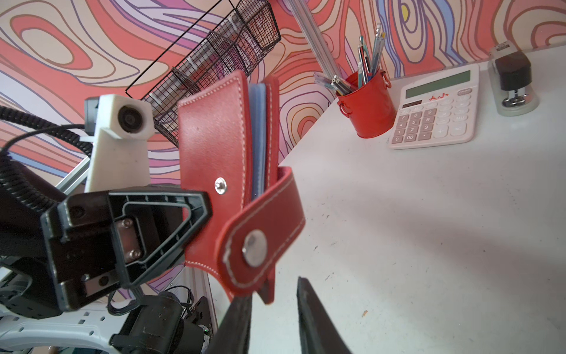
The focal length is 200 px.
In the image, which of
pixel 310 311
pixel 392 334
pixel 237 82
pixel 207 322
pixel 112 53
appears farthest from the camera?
pixel 112 53

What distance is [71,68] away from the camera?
448 mm

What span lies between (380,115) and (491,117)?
16.1cm

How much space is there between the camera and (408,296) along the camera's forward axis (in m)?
0.23

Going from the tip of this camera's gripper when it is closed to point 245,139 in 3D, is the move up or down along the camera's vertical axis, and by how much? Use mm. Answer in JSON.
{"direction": "up", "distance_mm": 67}

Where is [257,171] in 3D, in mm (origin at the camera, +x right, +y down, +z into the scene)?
(-7, -2, 95)

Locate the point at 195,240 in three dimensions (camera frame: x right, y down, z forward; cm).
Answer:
(-5.0, 4.0, 13.1)

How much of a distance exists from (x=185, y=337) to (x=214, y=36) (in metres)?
0.64

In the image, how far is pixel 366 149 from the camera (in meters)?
0.44

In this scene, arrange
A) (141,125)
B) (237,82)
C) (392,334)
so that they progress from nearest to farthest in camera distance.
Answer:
(237,82), (141,125), (392,334)

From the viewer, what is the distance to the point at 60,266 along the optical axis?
127mm

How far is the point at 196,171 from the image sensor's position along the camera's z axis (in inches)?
4.92

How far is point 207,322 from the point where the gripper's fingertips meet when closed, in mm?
404

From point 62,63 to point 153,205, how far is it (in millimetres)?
537

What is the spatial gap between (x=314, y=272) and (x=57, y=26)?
0.71m

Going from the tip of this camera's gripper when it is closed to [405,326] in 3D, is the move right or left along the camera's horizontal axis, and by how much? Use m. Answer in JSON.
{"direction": "right", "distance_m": 0.150}

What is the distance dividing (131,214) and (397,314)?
290 millimetres

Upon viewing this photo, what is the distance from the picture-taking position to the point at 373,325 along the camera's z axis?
0.24 m

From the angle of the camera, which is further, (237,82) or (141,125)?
(141,125)

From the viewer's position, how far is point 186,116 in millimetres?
124

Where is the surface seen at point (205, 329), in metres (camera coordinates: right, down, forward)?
(-0.127, 0.276, 0.381)

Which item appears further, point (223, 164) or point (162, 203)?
point (162, 203)

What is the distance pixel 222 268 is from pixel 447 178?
358 mm

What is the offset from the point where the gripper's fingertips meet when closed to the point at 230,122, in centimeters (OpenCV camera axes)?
(-1.9, -7.6, 0.6)

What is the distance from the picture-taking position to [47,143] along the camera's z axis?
46.3cm

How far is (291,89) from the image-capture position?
2.259 feet

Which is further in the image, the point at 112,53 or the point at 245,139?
the point at 112,53
